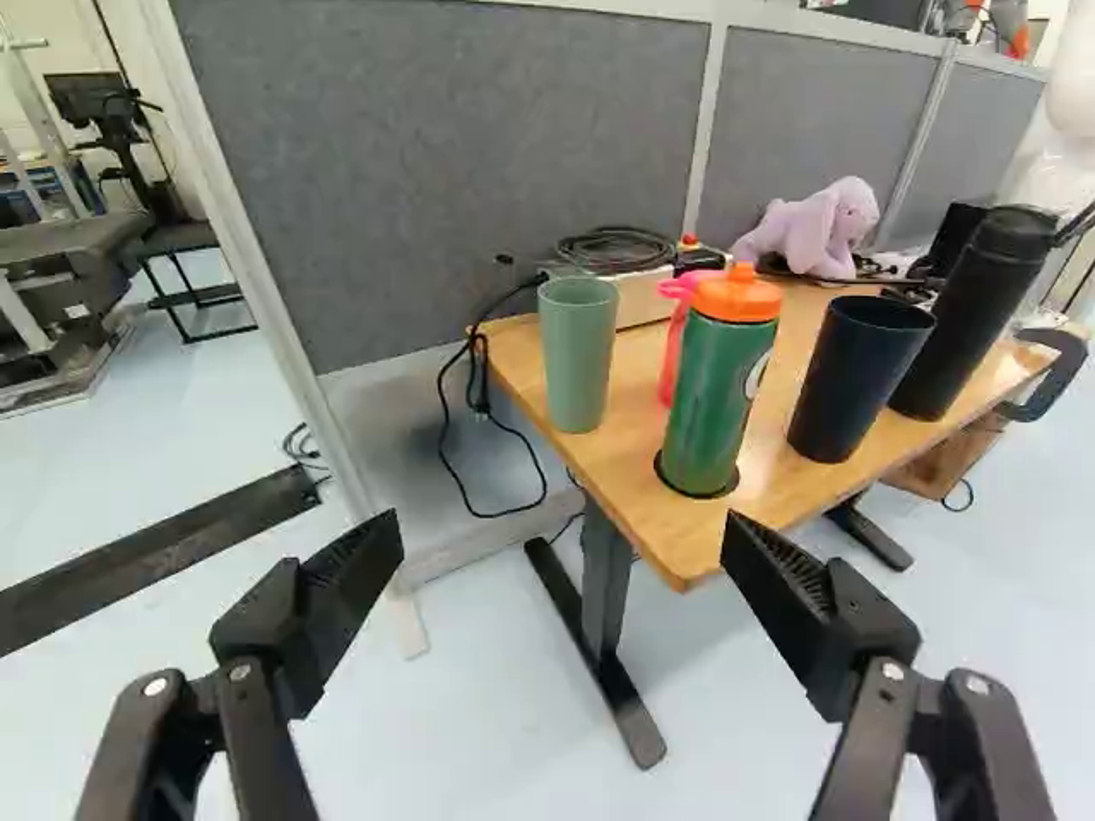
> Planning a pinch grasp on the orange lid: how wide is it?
2.5in
